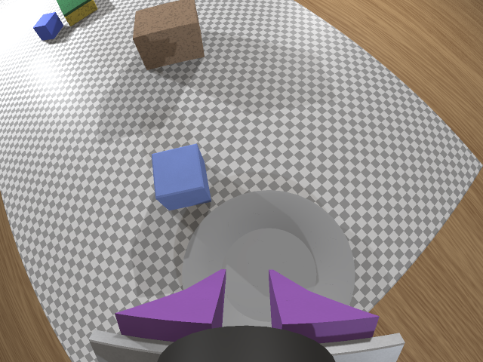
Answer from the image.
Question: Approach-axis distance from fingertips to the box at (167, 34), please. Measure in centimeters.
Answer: 23.4 centimeters along the approach axis.

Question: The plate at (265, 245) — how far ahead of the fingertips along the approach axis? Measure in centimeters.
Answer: The plate at (265, 245) is 13.2 centimeters ahead.

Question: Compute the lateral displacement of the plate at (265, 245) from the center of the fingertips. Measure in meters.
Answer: Roughly 0.016 meters to the right.

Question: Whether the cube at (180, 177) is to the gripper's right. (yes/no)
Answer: no

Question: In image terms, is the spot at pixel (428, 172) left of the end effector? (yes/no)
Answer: no

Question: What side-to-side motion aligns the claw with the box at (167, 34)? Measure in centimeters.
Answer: Just about 10.0 centimeters to the left.

